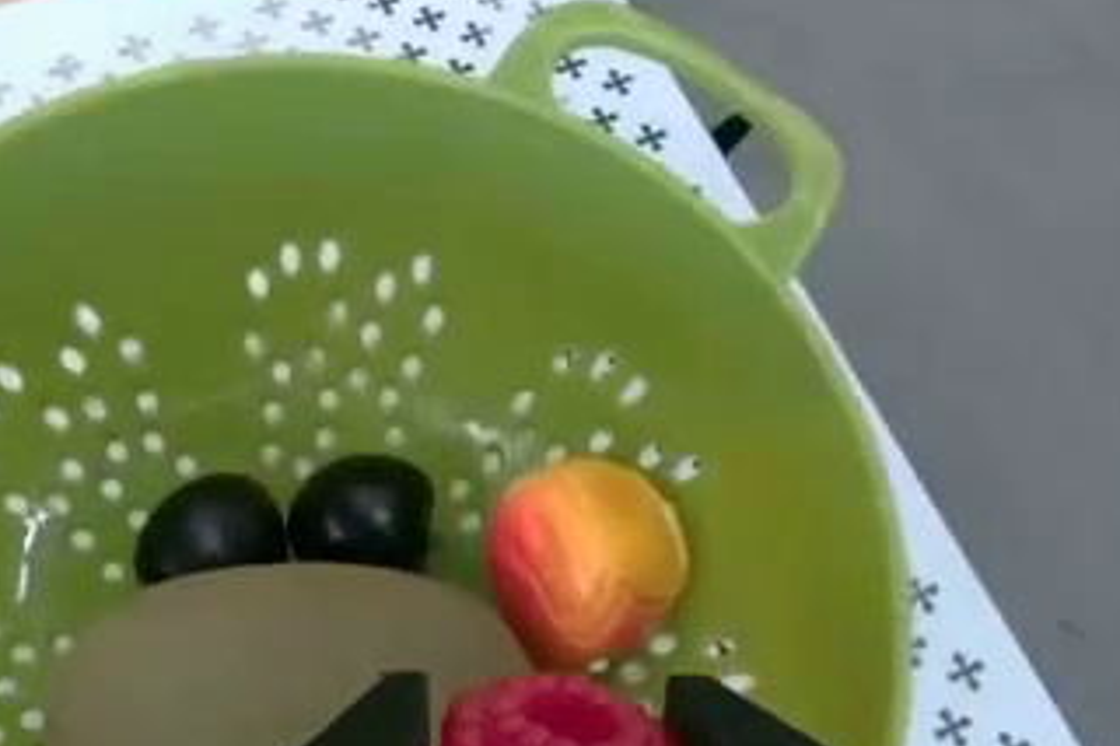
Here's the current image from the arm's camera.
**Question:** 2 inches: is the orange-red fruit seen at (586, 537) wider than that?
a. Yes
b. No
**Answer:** b.

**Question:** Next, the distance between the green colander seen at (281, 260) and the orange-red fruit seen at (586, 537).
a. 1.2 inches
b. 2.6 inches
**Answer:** b.

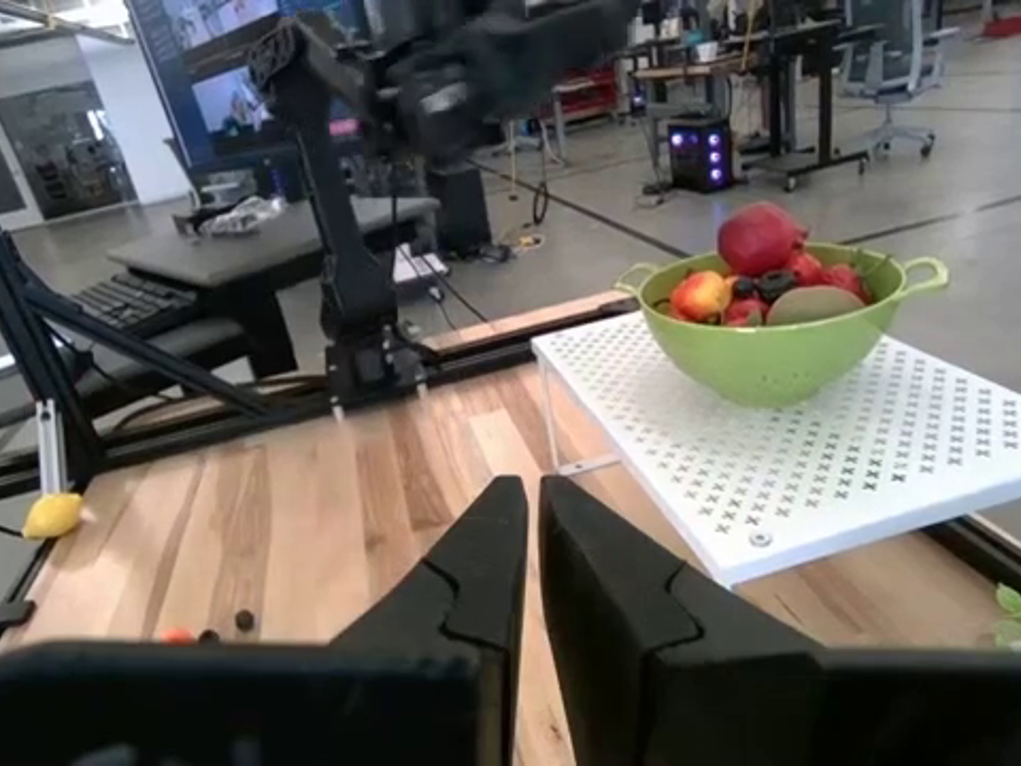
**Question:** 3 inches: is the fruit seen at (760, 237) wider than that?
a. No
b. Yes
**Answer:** a.

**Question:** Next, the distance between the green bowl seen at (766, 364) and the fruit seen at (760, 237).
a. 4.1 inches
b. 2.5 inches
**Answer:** a.

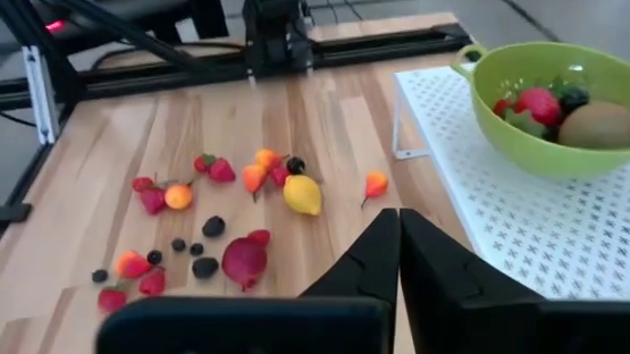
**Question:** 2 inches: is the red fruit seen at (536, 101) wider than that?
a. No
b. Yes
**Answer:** a.

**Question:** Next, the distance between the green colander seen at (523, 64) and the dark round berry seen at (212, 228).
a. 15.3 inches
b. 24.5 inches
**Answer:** a.

